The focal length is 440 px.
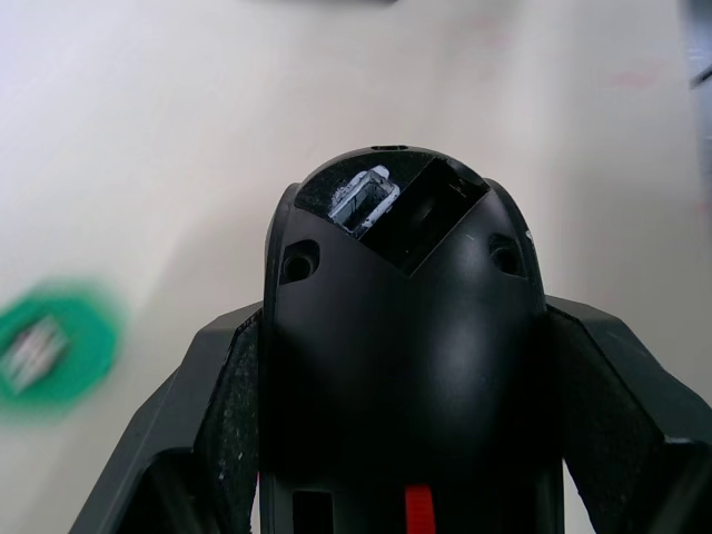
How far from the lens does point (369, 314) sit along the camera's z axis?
8.0 cm

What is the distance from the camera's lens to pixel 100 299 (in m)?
0.17

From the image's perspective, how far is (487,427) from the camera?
2.97 inches

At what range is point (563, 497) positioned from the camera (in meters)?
0.08

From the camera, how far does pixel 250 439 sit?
0.243 feet

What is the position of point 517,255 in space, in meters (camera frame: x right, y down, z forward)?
(0.032, -0.002, 0.087)

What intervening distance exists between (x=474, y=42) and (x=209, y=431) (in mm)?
284

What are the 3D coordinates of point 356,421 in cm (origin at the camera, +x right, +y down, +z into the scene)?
(0.0, 2.7, 7.5)

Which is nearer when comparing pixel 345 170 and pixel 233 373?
pixel 233 373

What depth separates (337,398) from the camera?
0.08 metres

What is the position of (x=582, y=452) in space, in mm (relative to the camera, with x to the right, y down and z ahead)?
(38, 31, 72)

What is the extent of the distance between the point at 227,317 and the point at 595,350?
0.07m

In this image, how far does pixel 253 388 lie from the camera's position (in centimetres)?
7.7

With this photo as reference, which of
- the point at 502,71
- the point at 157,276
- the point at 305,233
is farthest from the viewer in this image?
the point at 502,71

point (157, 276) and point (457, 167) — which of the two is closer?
point (457, 167)

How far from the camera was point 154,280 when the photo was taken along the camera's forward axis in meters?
0.17

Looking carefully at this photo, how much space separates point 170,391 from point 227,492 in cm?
1.7

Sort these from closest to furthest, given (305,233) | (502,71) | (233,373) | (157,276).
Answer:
(233,373) < (305,233) < (157,276) < (502,71)

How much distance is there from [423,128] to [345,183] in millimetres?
148

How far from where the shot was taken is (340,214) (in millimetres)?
90

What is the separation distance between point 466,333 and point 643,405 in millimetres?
29

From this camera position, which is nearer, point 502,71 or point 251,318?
point 251,318

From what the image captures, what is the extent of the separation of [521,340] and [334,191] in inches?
1.87
